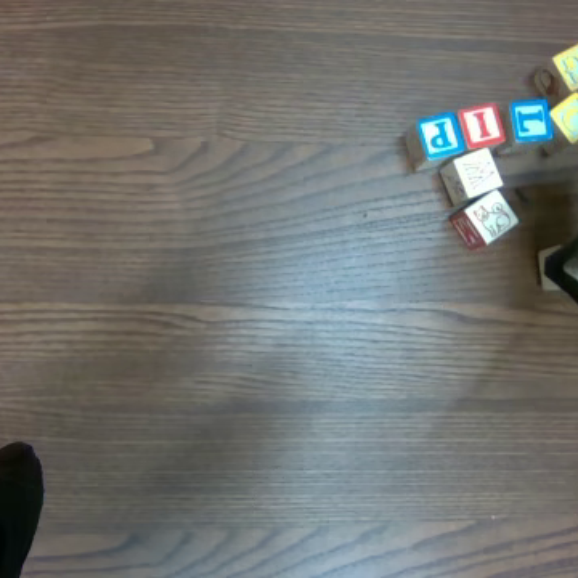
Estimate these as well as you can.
Input: Estimate the distance between the camera and the yellow cube near <577, 65>. I need it in centimeters.
Output: About 39.0 cm
Input: 22 cm forward along the gripper axis — would that still leave it short of the block near <469, 174>?
Output: Yes
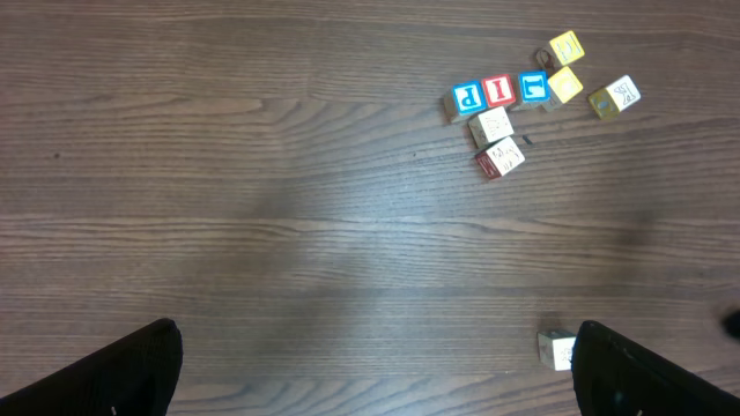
Input: Estimate the distance between the camera and the yellow cube near <563, 51>. I need it in centimeters.
Output: About 38.9 cm
Input: 20 cm forward along the gripper axis — would that still leave it short of the block near <491, 127>?
Output: Yes
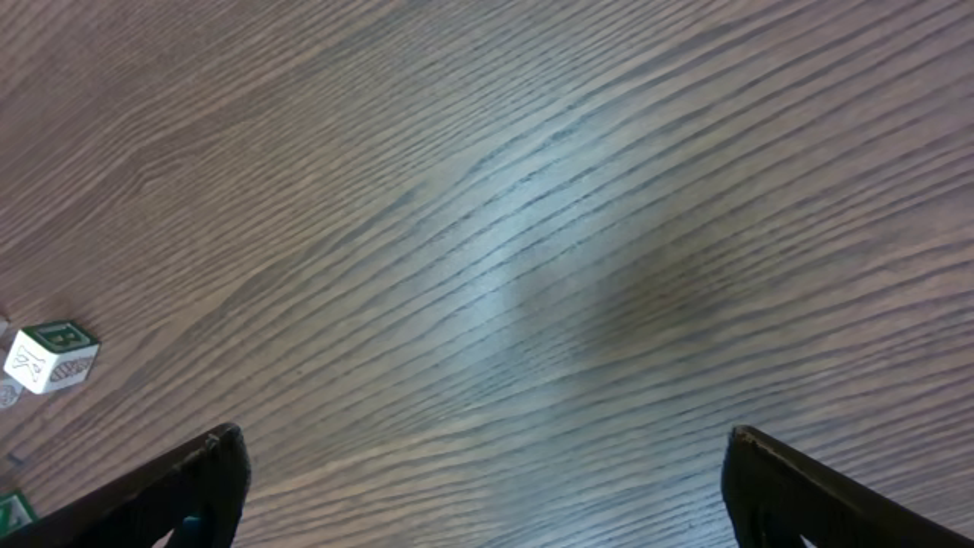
Input: Estimate the distance between the camera and the block near <49, 363>. I need it in centimeters.
Output: About 29.2 cm
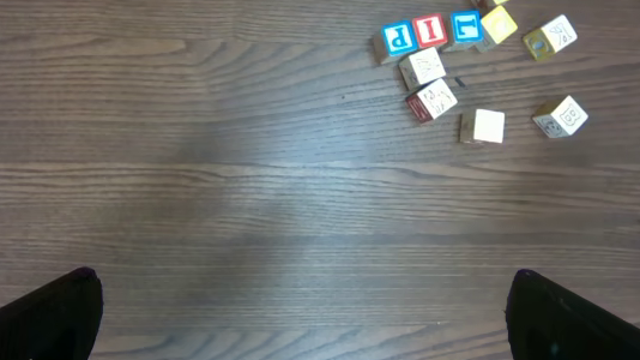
Input: Estimate the distance between the camera and the pale wooden block near <421, 66>. I need it in centimeters.
Output: About 37.7 cm
